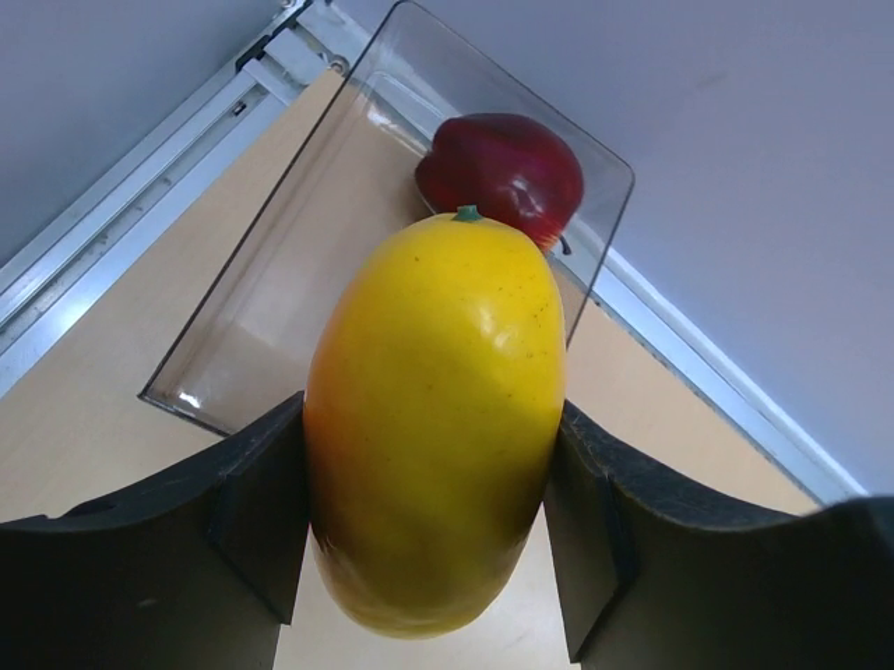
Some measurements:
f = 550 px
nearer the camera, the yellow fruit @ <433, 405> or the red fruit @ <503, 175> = yellow fruit
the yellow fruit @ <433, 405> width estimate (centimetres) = 5.5
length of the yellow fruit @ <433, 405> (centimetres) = 9.8
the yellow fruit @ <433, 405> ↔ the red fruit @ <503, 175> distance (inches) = 7.9
